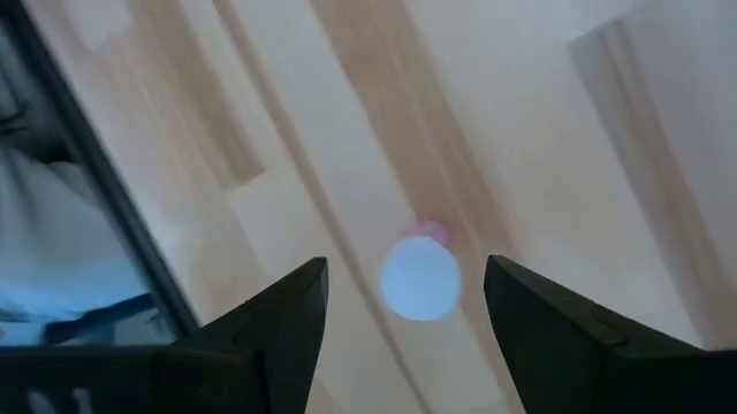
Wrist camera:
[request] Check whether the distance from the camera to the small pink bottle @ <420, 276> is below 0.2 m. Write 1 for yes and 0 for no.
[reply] 1
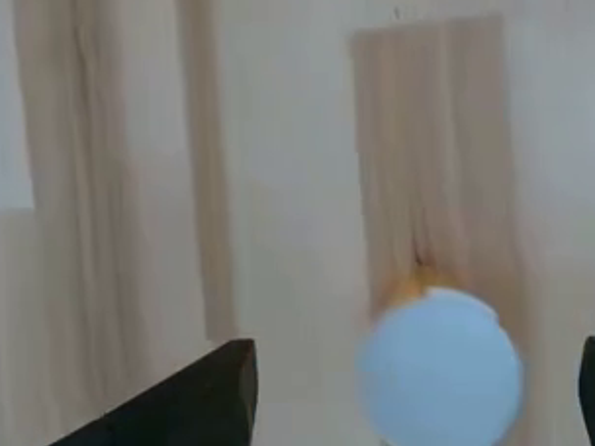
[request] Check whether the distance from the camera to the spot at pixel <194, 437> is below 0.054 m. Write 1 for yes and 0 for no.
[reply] 0
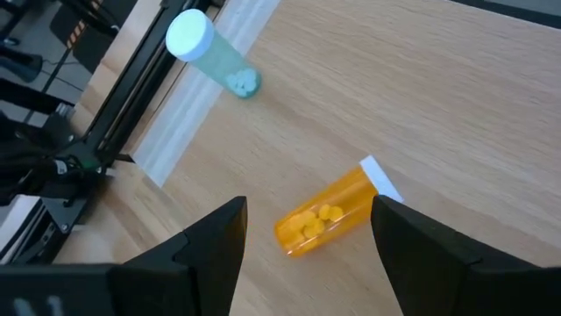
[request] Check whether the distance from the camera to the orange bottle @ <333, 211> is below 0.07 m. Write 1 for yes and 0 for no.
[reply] 0
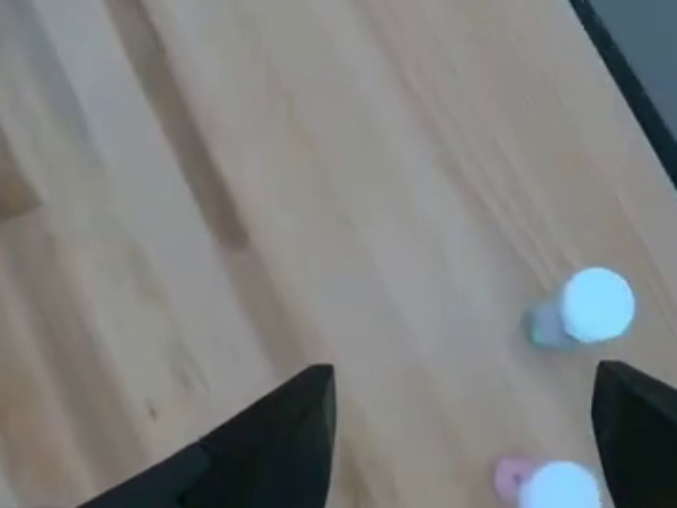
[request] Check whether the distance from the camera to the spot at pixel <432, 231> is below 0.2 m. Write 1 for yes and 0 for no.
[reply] 0
